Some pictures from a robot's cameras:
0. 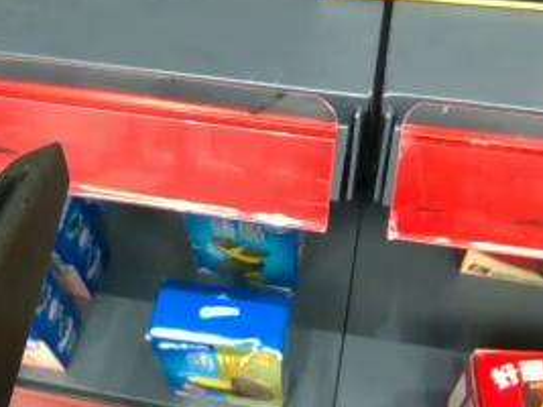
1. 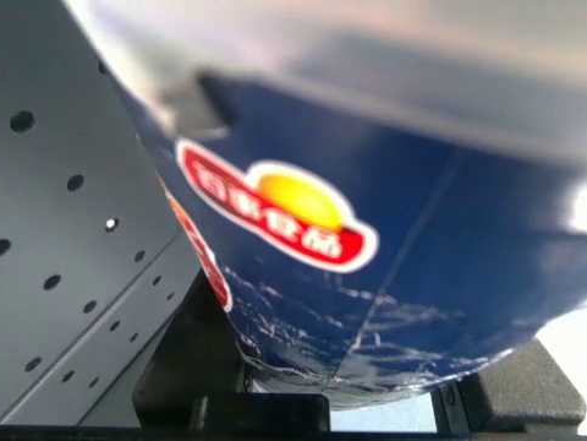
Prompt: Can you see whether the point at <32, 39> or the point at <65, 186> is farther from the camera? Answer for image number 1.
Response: the point at <65, 186>

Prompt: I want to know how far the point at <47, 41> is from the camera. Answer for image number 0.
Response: roughly 23.7 cm

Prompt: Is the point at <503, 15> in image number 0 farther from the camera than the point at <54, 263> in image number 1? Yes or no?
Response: yes

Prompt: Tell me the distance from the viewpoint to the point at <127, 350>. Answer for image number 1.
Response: roughly 18.4 cm

